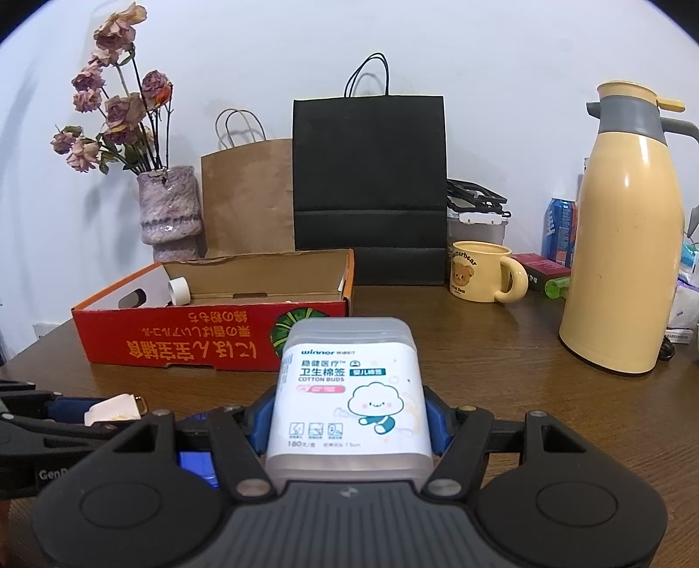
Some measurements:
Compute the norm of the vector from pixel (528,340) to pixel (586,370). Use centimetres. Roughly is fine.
8
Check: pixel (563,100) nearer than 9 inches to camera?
no
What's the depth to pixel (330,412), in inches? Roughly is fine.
4
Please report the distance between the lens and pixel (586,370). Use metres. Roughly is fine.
0.27
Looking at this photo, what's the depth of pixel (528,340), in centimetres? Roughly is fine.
34
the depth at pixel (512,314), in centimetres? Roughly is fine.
42
